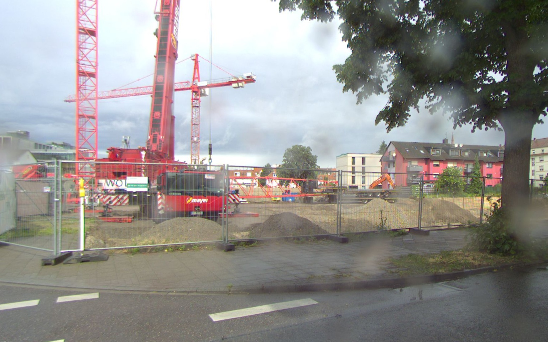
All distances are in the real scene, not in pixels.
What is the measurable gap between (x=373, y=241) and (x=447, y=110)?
3.90 metres

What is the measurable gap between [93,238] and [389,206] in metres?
22.1

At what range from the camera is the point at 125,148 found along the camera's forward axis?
855 inches

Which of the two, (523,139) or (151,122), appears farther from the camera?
(151,122)

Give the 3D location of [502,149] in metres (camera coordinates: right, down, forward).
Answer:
(5.67, -0.52, 8.41)

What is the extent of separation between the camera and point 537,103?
27.5ft

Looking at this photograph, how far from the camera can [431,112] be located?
10.0 m

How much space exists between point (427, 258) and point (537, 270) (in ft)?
9.35

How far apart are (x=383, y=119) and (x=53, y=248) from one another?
1119 centimetres

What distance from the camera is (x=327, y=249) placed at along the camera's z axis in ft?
27.2

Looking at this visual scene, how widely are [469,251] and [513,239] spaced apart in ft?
3.54

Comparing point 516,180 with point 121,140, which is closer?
point 516,180

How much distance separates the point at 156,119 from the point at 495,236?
21.8 meters

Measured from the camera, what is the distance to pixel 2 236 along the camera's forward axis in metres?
10.5

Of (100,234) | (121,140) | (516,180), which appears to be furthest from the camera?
(121,140)

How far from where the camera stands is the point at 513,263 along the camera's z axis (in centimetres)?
736

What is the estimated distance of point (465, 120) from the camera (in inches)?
348

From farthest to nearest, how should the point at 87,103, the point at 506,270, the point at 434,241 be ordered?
the point at 87,103
the point at 434,241
the point at 506,270

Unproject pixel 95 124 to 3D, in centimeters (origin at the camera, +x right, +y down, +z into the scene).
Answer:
(-1948, -479, 4008)

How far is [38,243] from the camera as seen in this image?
9267 mm

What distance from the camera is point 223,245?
329 inches

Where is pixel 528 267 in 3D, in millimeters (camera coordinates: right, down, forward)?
(5822, 2128, 7583)

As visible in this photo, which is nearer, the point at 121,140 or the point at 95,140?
the point at 121,140
